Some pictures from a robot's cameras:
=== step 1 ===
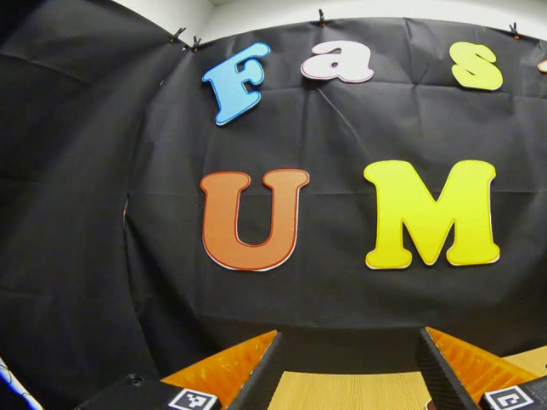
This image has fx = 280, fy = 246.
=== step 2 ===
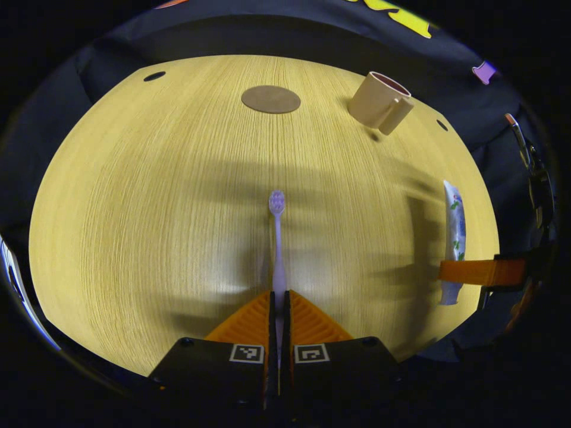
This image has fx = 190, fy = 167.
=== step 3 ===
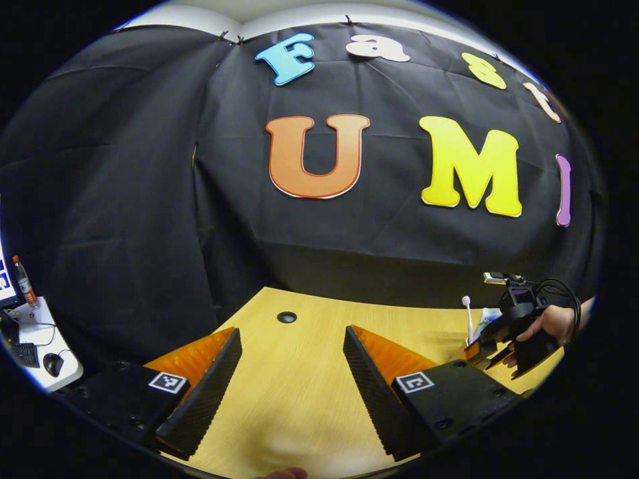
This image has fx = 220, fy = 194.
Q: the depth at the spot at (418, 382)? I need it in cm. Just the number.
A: 6.3
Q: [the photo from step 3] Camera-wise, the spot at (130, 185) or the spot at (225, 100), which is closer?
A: spot at (130, 185)
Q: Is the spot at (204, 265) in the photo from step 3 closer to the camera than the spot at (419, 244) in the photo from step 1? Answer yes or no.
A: no
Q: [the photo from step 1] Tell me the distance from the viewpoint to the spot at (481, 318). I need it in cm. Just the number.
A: 42.1
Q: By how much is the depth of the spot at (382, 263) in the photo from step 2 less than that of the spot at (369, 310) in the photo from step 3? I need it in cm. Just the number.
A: 39.2
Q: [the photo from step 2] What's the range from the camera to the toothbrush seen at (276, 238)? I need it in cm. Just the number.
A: 15.7
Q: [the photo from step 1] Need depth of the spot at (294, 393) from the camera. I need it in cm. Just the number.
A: 46.4
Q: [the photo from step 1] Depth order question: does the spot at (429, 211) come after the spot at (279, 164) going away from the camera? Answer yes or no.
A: no
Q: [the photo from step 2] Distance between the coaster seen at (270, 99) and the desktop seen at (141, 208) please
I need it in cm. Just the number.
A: 25.3
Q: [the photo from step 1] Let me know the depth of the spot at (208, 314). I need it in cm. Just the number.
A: 63.4
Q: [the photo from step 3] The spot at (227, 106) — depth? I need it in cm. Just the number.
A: 54.0
